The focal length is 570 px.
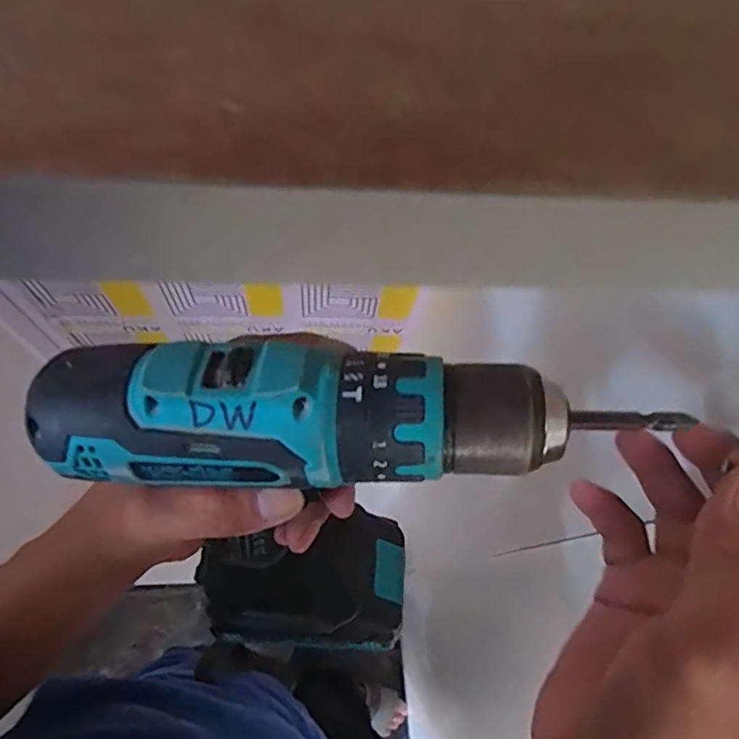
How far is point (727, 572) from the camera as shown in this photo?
0.595ft

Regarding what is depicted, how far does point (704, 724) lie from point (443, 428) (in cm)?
11.4

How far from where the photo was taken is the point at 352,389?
18.7cm

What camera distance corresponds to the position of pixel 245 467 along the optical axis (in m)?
0.19

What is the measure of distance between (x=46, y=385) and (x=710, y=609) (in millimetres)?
230

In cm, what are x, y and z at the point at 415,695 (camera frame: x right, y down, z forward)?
(9.7, 68.8, 120.5)

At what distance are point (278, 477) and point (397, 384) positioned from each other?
0.05m

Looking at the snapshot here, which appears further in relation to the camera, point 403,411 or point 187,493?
point 187,493

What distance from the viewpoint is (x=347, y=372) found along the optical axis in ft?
0.63

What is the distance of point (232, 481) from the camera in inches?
8.01

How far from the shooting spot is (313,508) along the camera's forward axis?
0.842 ft

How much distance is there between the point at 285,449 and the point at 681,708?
0.14 m

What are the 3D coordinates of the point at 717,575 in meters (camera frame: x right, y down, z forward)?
(0.111, 0.066, 0.182)

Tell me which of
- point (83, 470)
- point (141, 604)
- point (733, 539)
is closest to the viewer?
point (733, 539)

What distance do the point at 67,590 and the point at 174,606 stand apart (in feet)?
3.72

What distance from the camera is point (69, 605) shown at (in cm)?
28.0

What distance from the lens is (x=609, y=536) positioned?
237 millimetres

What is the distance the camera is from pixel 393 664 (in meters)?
1.21

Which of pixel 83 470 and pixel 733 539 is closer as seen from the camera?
pixel 733 539

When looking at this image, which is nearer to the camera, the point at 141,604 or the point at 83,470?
the point at 83,470

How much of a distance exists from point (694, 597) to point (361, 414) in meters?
0.12

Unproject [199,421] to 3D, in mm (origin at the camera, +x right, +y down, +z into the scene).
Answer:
(-56, 17, 189)

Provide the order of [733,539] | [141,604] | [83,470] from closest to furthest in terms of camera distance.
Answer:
[733,539] → [83,470] → [141,604]
